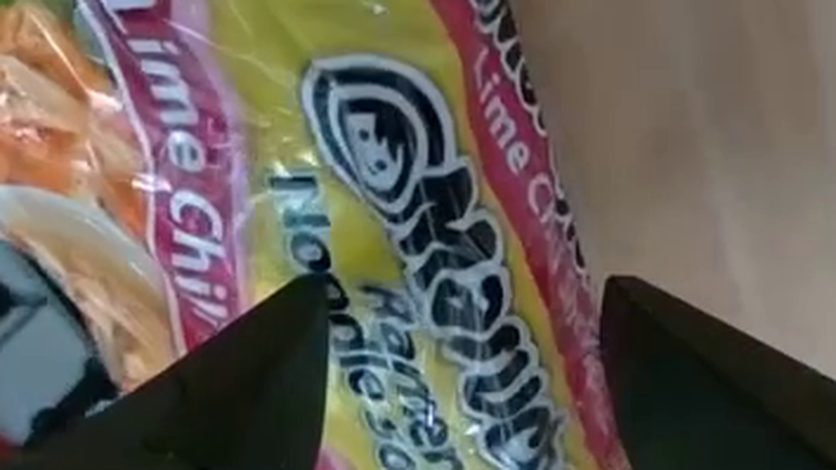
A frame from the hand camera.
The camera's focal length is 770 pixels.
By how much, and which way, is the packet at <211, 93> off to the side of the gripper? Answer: I'd say 33 mm left.
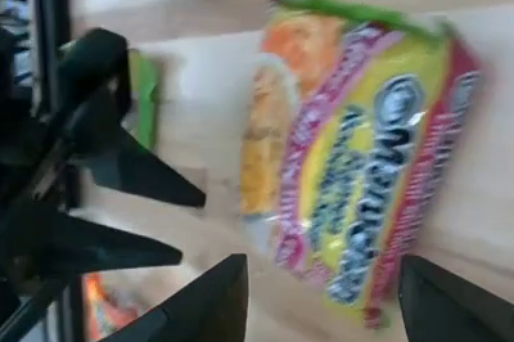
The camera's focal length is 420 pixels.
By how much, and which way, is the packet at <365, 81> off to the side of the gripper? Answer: I'd say 19 mm right.
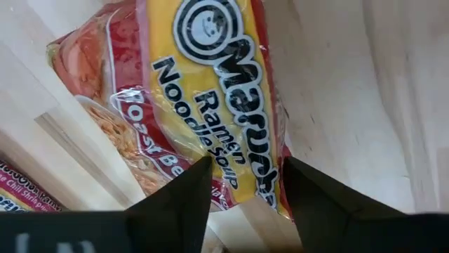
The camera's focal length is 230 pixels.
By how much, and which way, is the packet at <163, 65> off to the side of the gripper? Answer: I'd say 34 mm left.
